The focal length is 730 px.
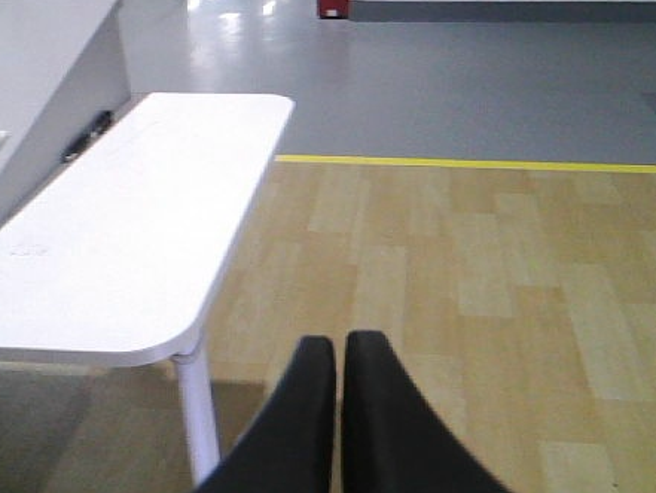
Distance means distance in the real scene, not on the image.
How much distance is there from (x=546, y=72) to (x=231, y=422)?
230.3cm

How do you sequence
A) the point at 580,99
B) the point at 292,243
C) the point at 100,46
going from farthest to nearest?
1. the point at 580,99
2. the point at 292,243
3. the point at 100,46

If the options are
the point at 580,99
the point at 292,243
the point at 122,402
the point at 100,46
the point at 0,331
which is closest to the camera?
the point at 0,331

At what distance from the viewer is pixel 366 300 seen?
5.712 ft

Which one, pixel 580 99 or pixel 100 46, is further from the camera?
pixel 580 99

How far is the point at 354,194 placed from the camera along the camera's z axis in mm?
2196

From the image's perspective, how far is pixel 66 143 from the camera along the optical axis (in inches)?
34.54

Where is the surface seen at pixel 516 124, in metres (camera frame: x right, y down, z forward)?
(0.686, -0.442, 2.638)

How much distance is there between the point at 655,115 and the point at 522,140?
567mm

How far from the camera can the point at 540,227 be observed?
2005 millimetres

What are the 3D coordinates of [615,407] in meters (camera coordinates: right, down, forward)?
(0.546, 0.304, 1.421)

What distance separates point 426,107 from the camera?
2783 mm

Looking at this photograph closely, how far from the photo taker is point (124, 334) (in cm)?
59.1

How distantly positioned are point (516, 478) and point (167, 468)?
0.602m

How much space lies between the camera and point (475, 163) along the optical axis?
2.368m

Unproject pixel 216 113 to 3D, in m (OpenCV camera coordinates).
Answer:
(-0.146, -0.174, 0.964)

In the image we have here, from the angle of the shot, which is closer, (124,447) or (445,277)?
(124,447)

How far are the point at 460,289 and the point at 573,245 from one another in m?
0.376

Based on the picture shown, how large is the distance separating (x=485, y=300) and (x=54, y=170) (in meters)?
1.132

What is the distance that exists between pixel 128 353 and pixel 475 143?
2079 millimetres

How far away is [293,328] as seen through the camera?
1658 mm

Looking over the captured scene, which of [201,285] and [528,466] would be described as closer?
[201,285]

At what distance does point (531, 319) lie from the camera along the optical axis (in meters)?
1.659
